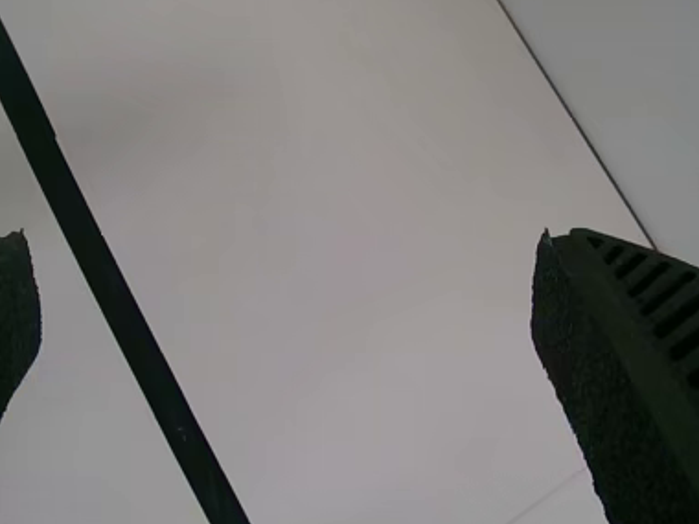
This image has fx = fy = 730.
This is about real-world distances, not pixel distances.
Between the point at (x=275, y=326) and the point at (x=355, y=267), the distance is fifty-nine millimetres.
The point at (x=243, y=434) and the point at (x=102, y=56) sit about two hundred thirty-five millimetres from each other.
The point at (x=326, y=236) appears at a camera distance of four hundred twenty-six millimetres.
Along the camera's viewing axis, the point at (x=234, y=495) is three hundred eighty-seven millimetres out.
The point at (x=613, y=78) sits four hundred thirty-five millimetres from the camera.
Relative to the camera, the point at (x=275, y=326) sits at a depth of four hundred nine millimetres.
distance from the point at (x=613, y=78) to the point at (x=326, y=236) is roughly two hundred millimetres
